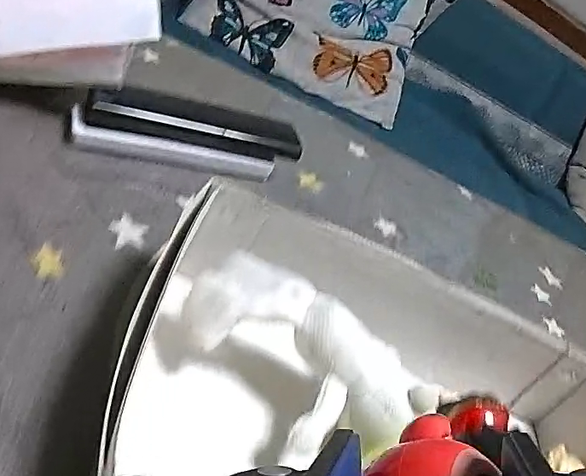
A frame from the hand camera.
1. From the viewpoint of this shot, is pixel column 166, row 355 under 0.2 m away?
no
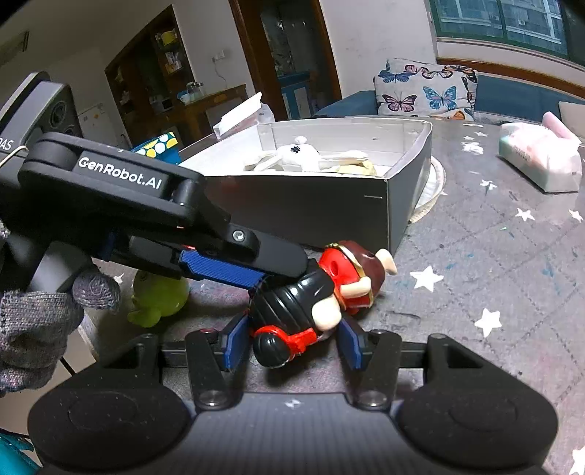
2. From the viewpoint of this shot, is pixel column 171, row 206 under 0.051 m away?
no
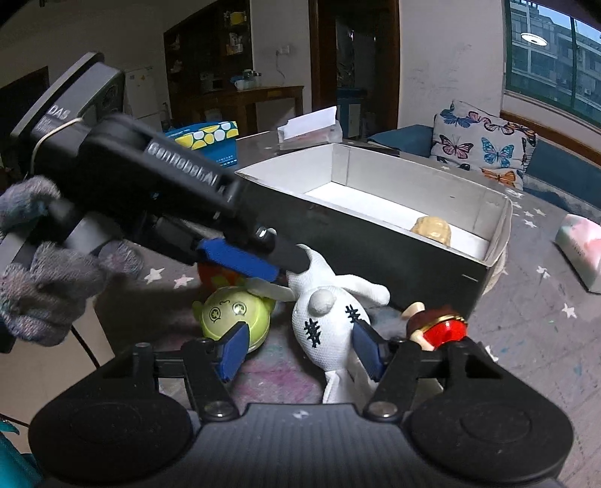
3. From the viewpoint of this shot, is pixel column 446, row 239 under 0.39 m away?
yes
